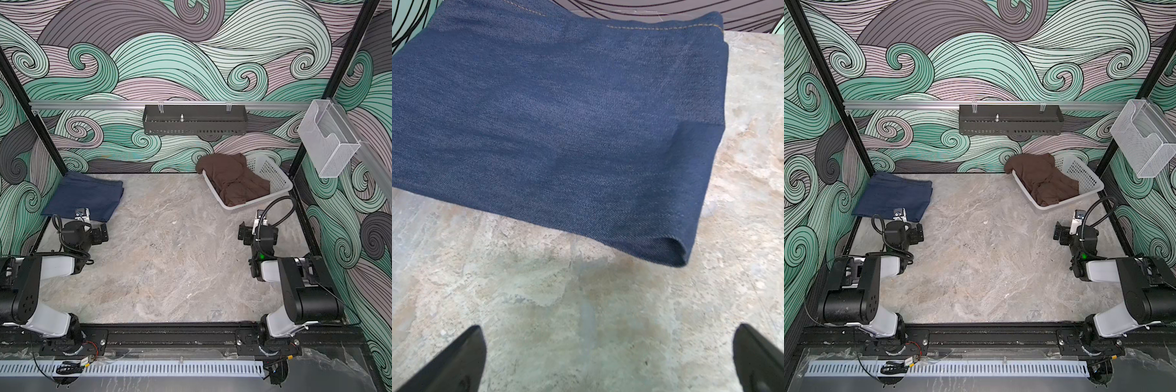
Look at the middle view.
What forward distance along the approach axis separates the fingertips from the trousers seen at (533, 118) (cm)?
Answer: 16cm
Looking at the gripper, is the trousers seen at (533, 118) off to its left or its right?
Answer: Left
